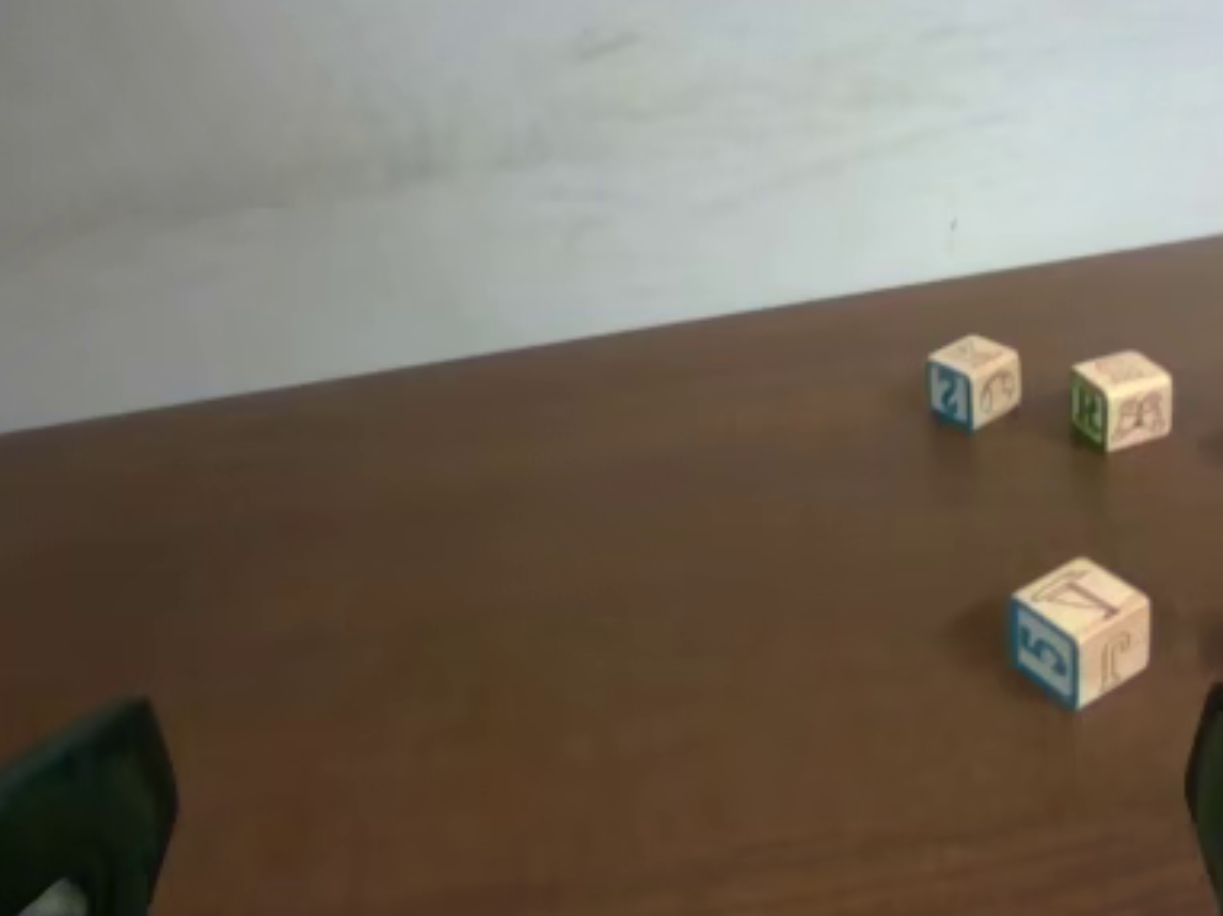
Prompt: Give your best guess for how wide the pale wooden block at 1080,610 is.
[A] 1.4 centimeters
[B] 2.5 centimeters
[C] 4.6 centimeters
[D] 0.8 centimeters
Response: [C]

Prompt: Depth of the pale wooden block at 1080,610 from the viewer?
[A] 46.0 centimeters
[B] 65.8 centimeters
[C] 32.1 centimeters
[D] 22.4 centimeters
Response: [C]

